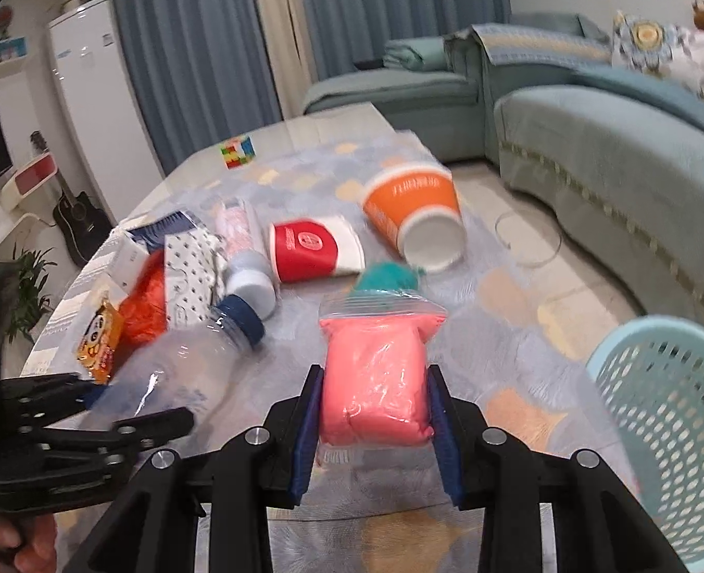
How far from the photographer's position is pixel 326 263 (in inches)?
9.86

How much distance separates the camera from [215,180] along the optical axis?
0.585 m

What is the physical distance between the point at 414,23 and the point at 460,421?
8.009 ft

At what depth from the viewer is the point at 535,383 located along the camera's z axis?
0.156m

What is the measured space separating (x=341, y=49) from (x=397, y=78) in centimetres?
91.1

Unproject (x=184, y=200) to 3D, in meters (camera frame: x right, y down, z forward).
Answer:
(-0.324, -0.166, 0.544)

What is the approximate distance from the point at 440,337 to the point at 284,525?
0.147m

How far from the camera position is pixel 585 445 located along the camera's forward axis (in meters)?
0.120

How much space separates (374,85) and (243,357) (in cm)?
123.3

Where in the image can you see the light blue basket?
(690, 429)

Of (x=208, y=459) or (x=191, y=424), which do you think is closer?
(x=208, y=459)

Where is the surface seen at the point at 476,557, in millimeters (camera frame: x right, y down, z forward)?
(53, 121, 97)

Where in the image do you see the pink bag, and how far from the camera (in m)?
(375, 382), 0.102 m

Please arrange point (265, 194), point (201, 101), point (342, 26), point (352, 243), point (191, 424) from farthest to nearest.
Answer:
point (201, 101) > point (342, 26) > point (265, 194) > point (352, 243) > point (191, 424)

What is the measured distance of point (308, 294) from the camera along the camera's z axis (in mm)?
260

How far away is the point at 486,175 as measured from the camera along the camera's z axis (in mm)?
1223

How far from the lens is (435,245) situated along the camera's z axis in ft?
0.783

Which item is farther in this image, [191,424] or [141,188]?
[141,188]

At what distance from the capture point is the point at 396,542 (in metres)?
0.113
